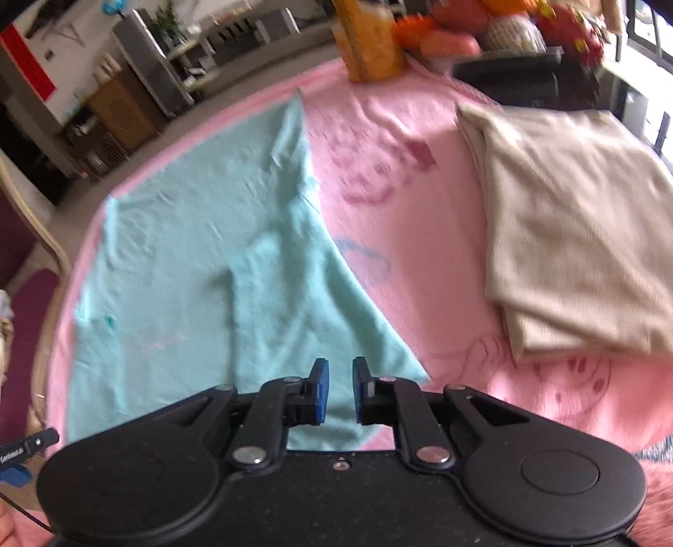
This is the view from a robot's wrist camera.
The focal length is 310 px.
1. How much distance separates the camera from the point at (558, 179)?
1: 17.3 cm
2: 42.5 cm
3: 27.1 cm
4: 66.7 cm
1: 17.3 cm
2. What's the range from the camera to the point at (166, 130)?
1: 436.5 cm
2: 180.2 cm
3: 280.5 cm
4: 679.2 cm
2: 180.2 cm
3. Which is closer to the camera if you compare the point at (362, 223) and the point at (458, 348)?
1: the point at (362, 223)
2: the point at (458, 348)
2: the point at (458, 348)
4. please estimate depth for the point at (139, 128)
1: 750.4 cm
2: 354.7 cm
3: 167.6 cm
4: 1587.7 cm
3: 167.6 cm
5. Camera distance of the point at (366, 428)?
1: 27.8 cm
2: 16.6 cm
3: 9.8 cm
2: 16.6 cm
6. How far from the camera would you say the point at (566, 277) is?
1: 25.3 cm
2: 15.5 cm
2: 15.5 cm
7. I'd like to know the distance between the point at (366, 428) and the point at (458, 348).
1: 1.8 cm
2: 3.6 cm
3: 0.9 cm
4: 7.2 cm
4: 7.2 cm
